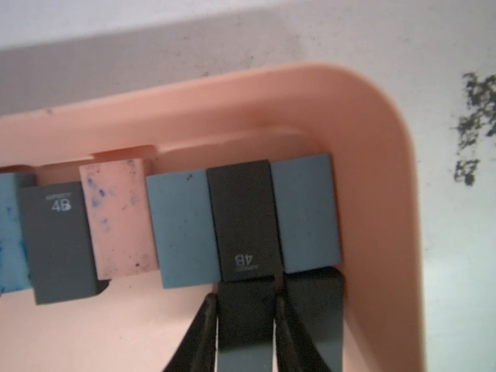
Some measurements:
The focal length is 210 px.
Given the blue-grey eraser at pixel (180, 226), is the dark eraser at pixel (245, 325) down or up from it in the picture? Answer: Down
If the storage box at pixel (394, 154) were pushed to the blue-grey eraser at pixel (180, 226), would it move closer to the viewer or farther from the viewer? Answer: Farther
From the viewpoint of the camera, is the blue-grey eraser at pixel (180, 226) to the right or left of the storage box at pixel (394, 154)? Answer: Left
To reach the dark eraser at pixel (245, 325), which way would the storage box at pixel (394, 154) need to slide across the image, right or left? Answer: Left
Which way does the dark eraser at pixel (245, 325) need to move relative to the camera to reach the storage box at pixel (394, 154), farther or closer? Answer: Closer
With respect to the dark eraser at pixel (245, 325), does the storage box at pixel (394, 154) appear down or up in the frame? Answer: Up
